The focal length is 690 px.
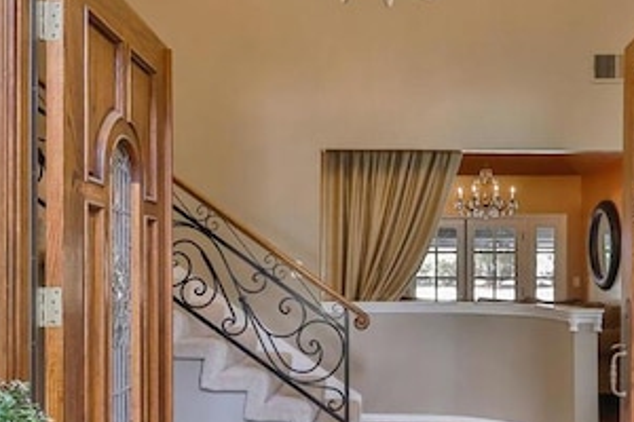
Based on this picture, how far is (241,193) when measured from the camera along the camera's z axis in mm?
5849

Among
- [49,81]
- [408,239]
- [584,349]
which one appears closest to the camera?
[49,81]

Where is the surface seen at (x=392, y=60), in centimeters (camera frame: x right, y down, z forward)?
(63, -121, 578)

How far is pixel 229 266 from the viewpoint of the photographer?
204 inches

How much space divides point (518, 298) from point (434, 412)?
3300mm

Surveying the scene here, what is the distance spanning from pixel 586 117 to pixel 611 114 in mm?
204

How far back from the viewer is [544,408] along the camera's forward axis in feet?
14.9

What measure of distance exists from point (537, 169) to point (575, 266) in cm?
135

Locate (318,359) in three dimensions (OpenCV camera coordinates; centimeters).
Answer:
(2, 114, 514)

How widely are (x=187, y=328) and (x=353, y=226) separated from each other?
6.42 feet

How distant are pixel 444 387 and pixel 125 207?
12.0 feet

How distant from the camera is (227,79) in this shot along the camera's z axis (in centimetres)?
595

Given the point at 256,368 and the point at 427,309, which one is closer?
the point at 256,368

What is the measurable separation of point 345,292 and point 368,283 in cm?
22

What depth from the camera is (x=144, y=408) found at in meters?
2.46

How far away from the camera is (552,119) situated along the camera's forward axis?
554cm

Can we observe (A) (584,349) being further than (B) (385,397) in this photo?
No

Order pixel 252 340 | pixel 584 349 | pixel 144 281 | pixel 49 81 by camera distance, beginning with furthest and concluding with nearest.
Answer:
pixel 252 340 → pixel 584 349 → pixel 144 281 → pixel 49 81

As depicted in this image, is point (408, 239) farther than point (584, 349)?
Yes

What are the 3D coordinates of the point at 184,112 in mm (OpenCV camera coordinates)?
(-1067, -782, 5940)

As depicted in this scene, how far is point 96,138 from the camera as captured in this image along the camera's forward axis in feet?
6.99

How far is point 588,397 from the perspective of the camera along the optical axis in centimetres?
394

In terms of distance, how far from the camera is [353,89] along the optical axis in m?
5.79
